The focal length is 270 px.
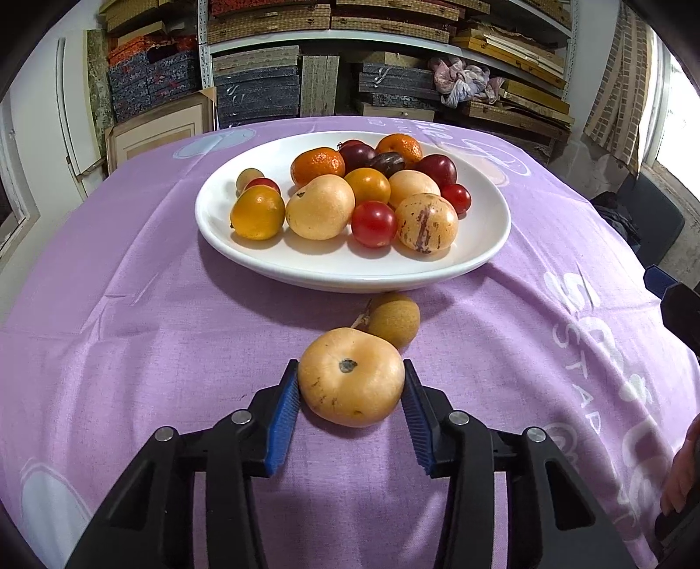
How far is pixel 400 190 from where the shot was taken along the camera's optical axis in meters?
0.191

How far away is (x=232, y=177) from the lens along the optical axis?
0.707 feet

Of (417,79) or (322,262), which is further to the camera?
(417,79)

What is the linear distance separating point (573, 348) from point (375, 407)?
15.3cm

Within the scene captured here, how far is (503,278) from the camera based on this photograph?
17.2 cm

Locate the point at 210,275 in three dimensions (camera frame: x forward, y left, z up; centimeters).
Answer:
(17.1, 9.9, 1.5)

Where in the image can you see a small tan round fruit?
(392,321)

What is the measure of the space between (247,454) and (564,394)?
17.1cm

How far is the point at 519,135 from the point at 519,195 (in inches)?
48.54

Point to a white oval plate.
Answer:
[350, 273]

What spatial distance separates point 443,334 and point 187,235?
0.717 ft

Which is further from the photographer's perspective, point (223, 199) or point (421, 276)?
point (223, 199)

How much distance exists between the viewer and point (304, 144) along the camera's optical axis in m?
0.270

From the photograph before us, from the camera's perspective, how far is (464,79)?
0.833 m

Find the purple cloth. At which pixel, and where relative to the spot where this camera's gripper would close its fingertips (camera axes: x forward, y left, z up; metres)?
(131, 350), offset (-0.003, 0.141, 0.001)

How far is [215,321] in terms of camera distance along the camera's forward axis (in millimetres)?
147

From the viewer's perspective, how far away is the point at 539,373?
0.427ft

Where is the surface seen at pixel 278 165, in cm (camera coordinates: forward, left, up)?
(25.2, 7.6, 13.9)

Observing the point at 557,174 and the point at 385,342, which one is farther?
the point at 557,174

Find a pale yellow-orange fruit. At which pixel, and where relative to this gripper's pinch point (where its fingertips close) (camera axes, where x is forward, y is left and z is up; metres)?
(351, 377), offset (-0.031, 0.000, 0.004)

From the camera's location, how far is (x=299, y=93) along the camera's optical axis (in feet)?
3.098
